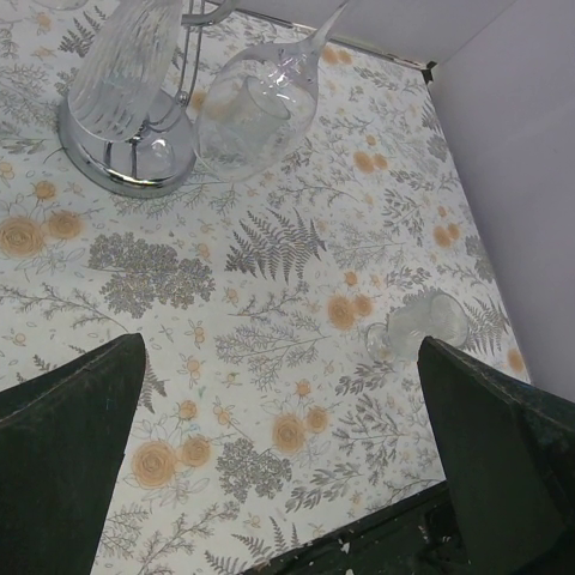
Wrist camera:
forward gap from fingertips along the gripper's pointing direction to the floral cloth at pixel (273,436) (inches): 4.6
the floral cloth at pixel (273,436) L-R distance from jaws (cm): left by 1.3
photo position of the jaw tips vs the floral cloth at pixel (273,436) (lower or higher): higher
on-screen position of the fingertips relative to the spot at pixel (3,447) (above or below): above
